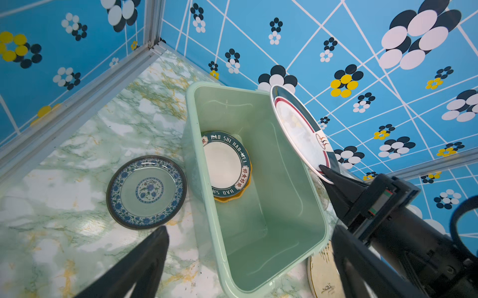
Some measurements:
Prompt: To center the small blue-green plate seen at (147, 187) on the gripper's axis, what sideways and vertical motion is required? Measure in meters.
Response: 0.230 m to the left and 0.177 m down

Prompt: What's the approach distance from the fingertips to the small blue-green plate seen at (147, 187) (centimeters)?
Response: 23.4 cm

